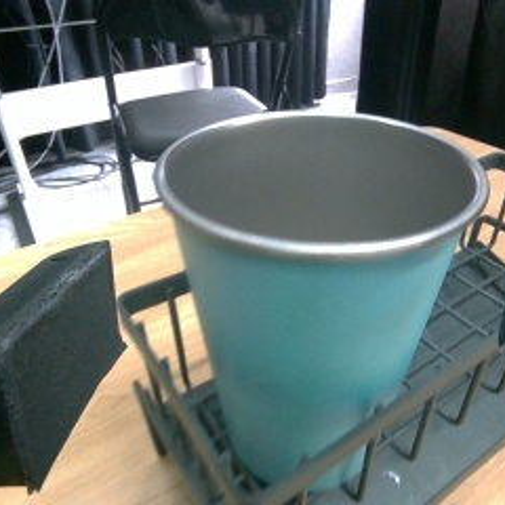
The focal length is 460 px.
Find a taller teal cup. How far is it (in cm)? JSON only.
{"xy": [325, 205], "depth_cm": 16.8}
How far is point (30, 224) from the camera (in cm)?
156.8
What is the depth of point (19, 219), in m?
1.605
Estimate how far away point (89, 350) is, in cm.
8.1
